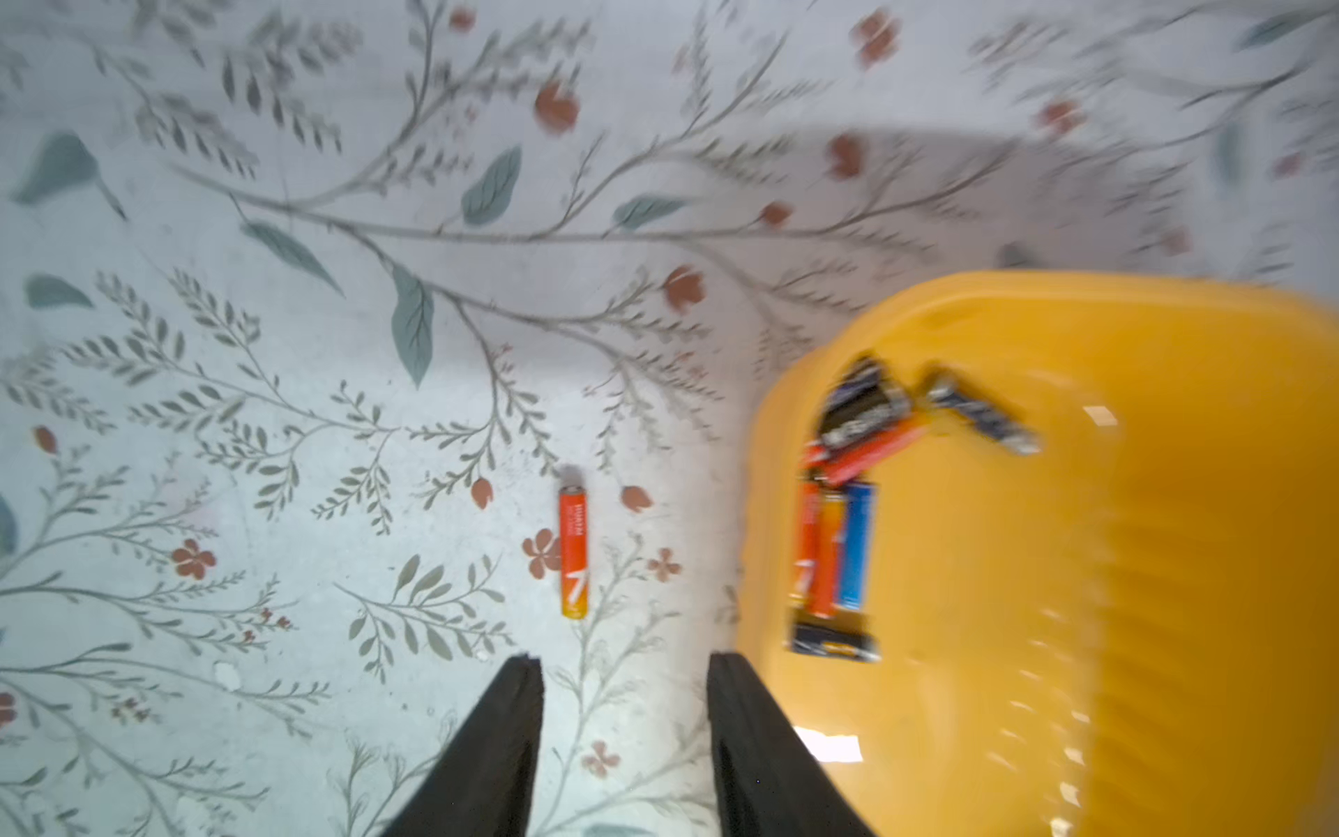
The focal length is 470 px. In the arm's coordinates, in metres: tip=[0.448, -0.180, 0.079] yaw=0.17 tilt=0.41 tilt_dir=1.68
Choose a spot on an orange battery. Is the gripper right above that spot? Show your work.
Orange battery: at (572, 554)
Where the gripper would land: (635, 546)
Error right in the image ≈ -0.022 m
Error up in the image ≈ 0.001 m
Image right, in the arm's axes = (cos(yaw), sin(yaw)) = (cos(0.17), sin(0.17)) = (0.986, 0.169)
Image up, in the arm's axes = (-sin(yaw), cos(yaw)) = (-0.169, 0.986)
Move = error right × image right + error up × image up = -0.022 × (0.986, 0.169) + 0.001 × (-0.169, 0.986) = (-0.022, -0.003) m
Target = tip + move = (0.448, -0.180) + (-0.022, -0.003) = (0.426, -0.183) m
Length of the move = √((-0.022)² + (-0.003)²) = 0.022 m
Lined up (within 0.02 m)? 0.022 ≥ 0.02, so no
